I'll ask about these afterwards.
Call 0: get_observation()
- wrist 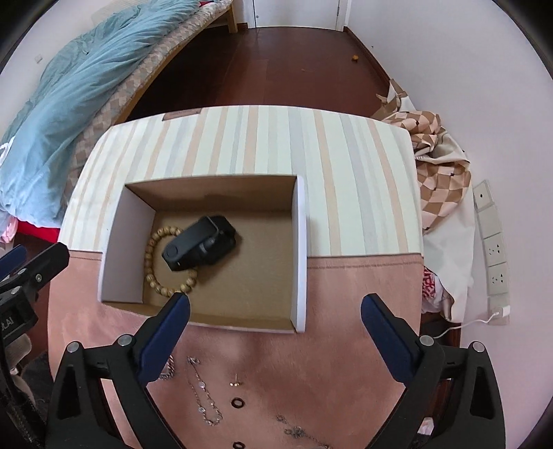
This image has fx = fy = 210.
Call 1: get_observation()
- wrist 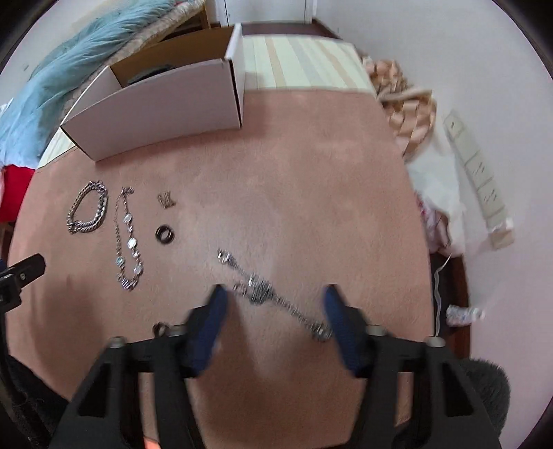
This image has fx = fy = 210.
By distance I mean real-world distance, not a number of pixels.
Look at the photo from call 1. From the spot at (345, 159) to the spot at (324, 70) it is 159 millimeters.
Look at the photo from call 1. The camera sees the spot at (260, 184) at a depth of 150 millimeters.
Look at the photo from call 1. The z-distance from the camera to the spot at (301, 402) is 101 millimeters.
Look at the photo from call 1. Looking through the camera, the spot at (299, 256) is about 133 millimeters away.
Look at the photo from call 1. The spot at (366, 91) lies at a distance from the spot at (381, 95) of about 496 millimeters.
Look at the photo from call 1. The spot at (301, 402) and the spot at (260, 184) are 151 millimeters apart.
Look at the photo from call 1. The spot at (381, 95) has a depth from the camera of 525 millimeters.
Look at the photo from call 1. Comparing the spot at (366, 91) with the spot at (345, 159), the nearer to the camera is the spot at (345, 159).
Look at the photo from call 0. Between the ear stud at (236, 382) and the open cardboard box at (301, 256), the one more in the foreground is the open cardboard box.
